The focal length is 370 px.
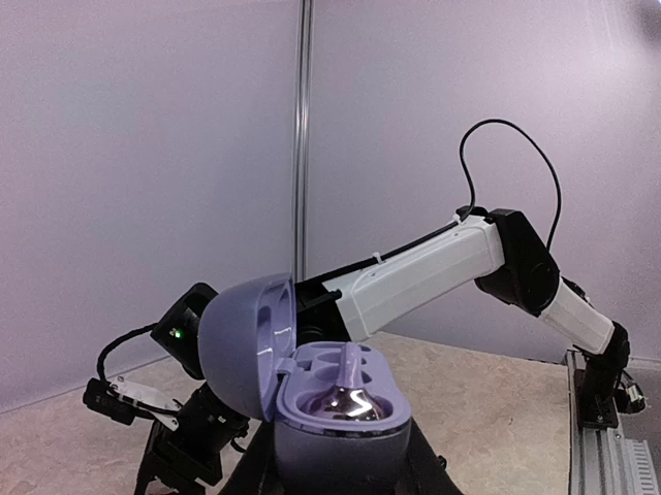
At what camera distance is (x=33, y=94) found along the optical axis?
0.405 m

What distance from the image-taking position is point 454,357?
0.700m

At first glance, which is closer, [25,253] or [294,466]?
[294,466]

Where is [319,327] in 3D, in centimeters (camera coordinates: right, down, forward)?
(-1.0, 6.7, 30.5)

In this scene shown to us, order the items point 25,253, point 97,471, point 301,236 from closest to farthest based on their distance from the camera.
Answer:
point 97,471 < point 25,253 < point 301,236

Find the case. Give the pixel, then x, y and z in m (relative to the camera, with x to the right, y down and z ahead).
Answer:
(341,443), at (0.002, 0.034, 0.057)

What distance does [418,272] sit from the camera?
0.333 metres

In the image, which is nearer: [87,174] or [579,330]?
[579,330]

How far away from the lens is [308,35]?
0.938 m

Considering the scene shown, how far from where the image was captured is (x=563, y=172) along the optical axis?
66.0cm

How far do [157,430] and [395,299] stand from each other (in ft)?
0.841

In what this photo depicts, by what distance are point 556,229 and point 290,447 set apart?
798 mm

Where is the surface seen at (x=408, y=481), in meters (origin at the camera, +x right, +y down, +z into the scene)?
(0.016, 0.049, 0.065)

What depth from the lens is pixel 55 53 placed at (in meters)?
0.417

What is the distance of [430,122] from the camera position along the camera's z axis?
80.6 centimetres

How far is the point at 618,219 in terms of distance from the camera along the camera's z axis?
0.605m

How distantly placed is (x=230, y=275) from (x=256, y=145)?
321mm

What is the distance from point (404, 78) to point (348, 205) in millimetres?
359
